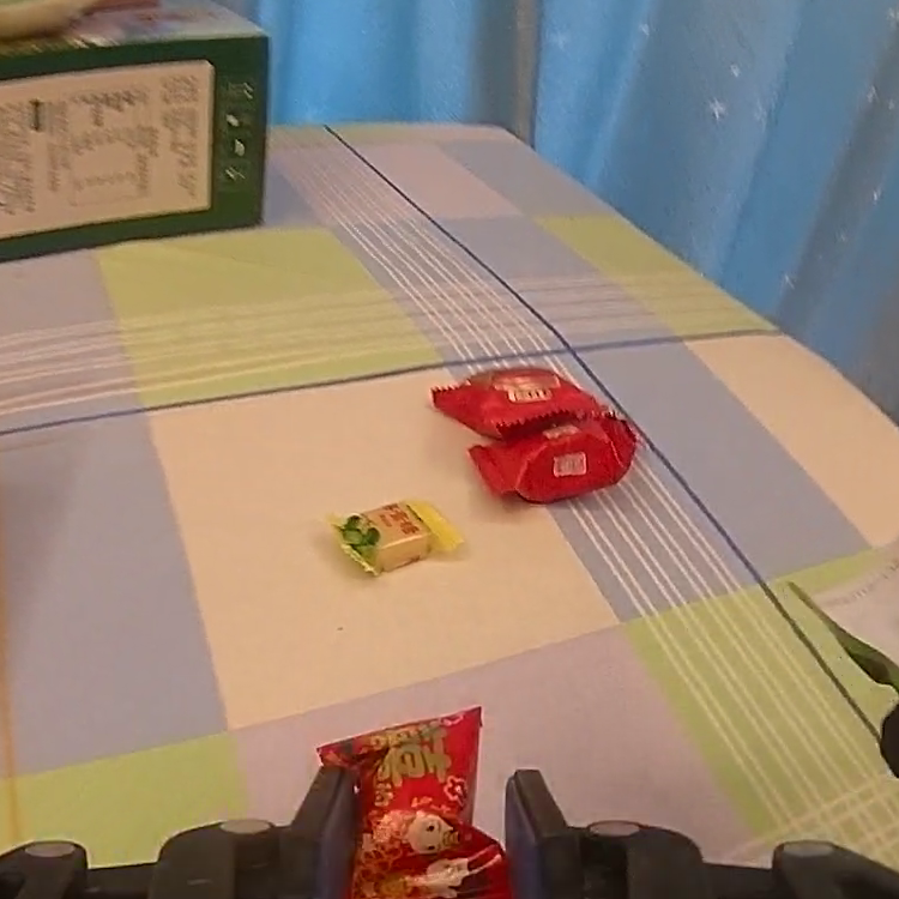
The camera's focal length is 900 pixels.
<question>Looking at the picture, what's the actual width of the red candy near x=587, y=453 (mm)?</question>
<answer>Roughly 30 mm</answer>
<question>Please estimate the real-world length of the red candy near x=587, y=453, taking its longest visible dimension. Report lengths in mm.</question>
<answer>Roughly 66 mm</answer>
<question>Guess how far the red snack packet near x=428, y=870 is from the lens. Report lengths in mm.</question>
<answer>Roughly 141 mm</answer>
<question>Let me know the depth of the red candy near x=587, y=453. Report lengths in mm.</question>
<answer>Roughly 361 mm</answer>
